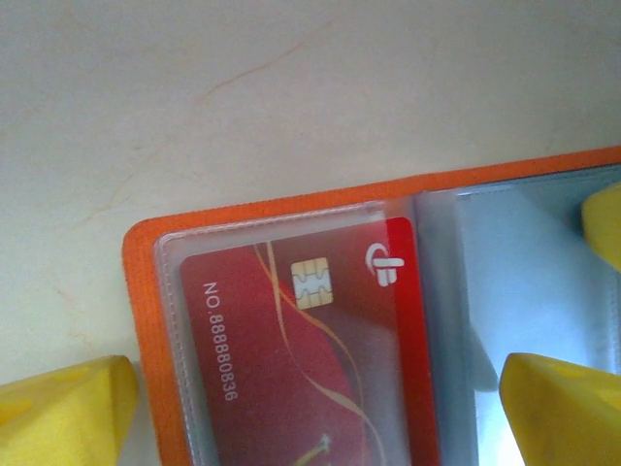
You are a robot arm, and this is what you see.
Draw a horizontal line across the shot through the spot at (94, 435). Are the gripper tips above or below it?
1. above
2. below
1
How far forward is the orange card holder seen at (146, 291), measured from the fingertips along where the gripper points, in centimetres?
0.8 cm
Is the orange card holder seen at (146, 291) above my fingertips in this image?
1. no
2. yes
2
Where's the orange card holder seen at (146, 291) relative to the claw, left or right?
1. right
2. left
2
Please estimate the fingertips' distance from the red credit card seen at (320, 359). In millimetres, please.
5 mm
